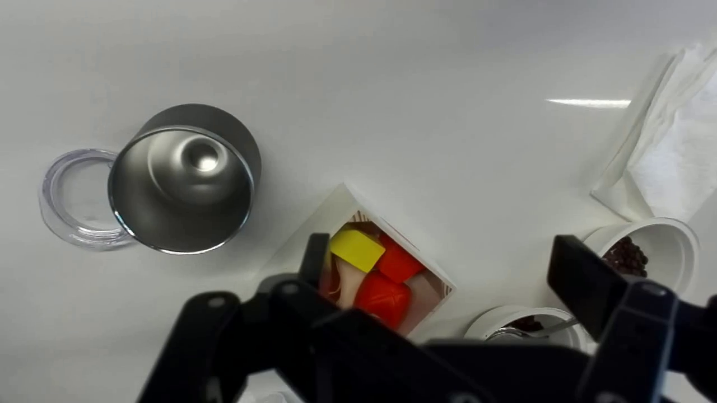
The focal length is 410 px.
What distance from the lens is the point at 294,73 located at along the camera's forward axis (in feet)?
1.083

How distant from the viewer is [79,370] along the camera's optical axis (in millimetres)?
381

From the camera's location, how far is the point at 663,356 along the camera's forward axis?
0.274 ft

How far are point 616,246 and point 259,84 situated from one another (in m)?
0.407

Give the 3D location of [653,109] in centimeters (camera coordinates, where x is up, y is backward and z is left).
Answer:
(9.2, -41.0, -29.1)

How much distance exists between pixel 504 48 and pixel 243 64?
0.732ft

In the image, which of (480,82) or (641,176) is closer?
(480,82)

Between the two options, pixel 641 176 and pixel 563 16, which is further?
pixel 641 176

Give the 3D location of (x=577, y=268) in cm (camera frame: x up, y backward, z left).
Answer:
(-2.3, -14.0, -7.4)

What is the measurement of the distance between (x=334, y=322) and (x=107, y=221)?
32.6cm

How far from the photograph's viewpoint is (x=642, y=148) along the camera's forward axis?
0.419 meters

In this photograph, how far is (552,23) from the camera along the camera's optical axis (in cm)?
36.3

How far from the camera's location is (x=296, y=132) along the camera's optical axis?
1.136 feet

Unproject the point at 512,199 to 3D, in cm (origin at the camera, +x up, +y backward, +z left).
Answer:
(0.3, -41.4, -15.2)

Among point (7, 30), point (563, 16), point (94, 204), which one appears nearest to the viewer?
point (7, 30)

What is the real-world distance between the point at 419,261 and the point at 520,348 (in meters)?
0.258

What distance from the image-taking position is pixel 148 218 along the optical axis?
0.286 m

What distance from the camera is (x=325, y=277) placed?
0.451 ft

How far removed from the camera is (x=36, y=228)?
1.089 ft

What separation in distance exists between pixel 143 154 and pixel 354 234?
0.175 m

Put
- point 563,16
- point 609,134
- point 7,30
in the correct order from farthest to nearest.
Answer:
point 609,134 → point 563,16 → point 7,30

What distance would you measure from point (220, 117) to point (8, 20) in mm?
152

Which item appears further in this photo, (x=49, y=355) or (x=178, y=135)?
(x=49, y=355)
